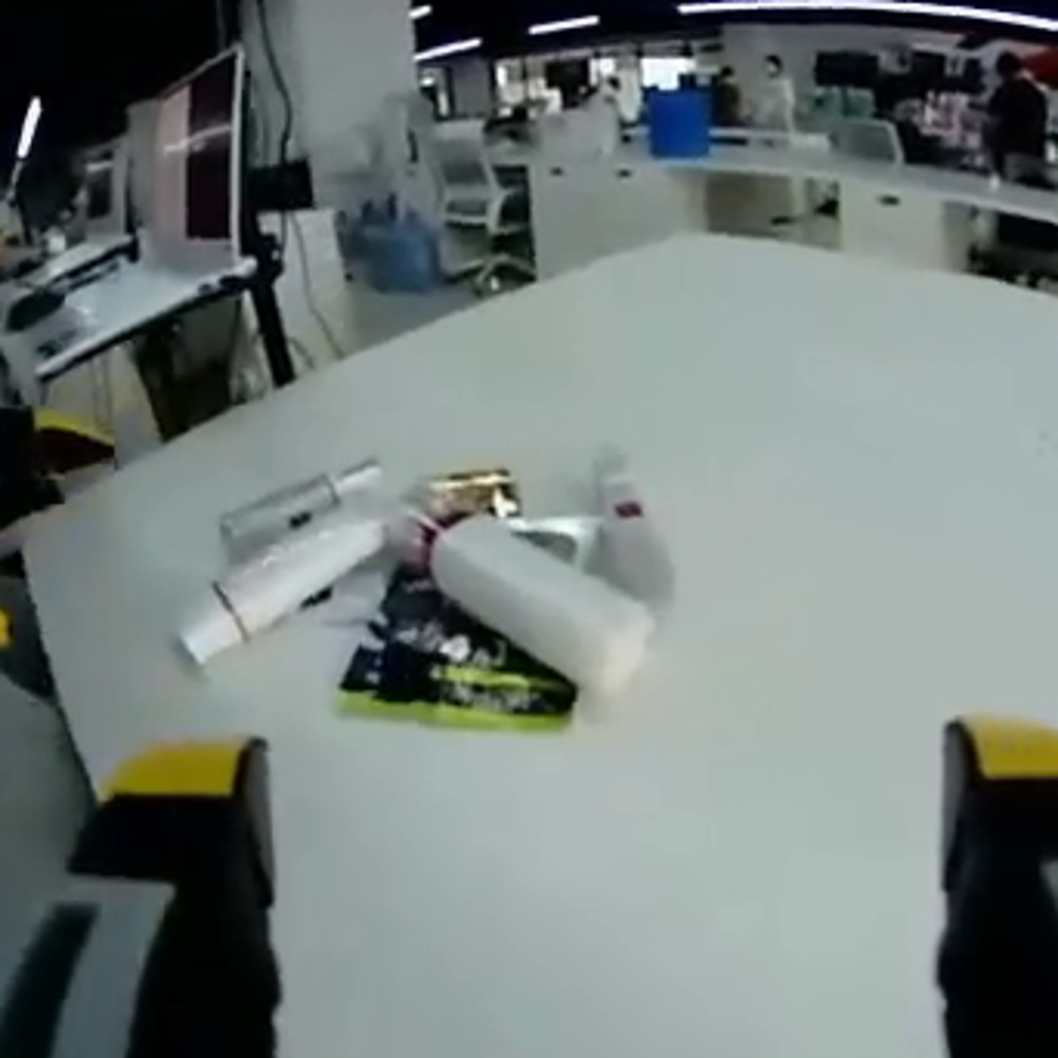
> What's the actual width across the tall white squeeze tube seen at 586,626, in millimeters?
Looks like 44 mm.
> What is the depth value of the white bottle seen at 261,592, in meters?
0.314 m from the camera.
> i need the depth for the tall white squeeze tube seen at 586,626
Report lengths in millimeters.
279 mm.
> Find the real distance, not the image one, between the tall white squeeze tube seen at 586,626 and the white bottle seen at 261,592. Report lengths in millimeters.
Around 183 mm, point to point.
